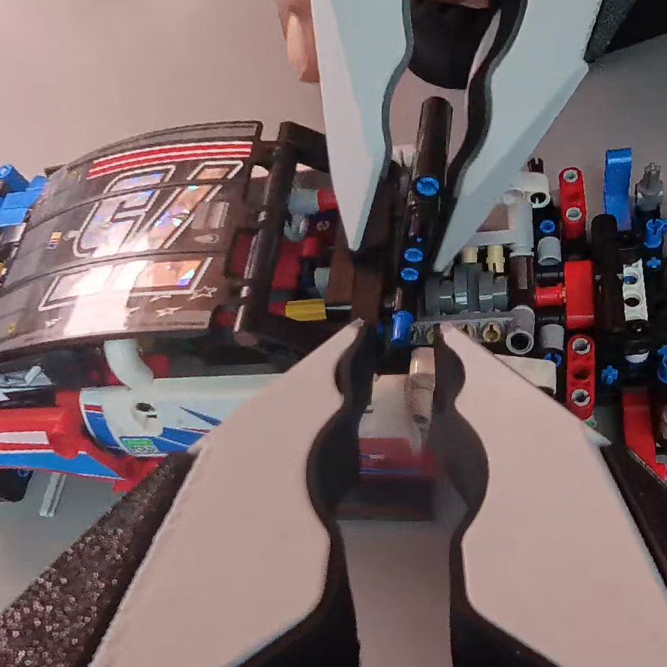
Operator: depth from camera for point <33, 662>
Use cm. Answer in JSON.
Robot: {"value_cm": 6.7}
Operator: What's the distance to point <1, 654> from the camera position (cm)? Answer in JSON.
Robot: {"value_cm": 6.8}
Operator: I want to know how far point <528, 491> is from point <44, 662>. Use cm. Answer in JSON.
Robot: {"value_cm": 6.2}
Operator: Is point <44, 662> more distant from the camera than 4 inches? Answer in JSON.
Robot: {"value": false}
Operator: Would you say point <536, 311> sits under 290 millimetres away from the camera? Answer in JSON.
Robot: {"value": true}
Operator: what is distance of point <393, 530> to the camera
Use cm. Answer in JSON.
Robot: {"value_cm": 18.2}
